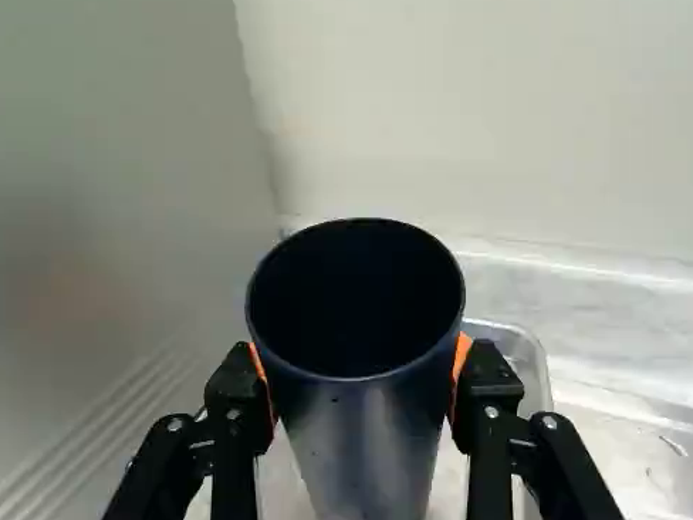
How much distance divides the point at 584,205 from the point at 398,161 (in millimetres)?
150

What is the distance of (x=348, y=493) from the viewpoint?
124 mm

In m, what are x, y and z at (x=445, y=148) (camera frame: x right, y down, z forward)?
(0.081, -0.091, 0.274)

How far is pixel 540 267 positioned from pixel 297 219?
23.4 centimetres

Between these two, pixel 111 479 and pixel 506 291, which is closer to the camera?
pixel 111 479

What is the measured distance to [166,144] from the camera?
0.626ft

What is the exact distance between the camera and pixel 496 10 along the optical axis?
219 mm

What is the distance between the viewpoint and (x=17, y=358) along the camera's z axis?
0.14m

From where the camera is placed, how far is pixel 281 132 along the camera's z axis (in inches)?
12.93

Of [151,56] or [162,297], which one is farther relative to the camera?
[162,297]

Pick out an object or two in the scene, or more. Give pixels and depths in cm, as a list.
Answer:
- tray (543, 401): 23.3 cm
- cup (368, 458): 10.7 cm

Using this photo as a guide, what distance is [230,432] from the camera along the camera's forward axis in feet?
0.38

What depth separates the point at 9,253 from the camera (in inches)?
5.37

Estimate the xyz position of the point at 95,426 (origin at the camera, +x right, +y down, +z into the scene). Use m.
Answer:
(-0.128, 0.086, 0.177)

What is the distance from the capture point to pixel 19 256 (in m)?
0.14

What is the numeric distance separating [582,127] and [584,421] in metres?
0.21

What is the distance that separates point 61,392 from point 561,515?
20.7 cm

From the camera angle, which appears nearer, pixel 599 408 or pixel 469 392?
pixel 469 392
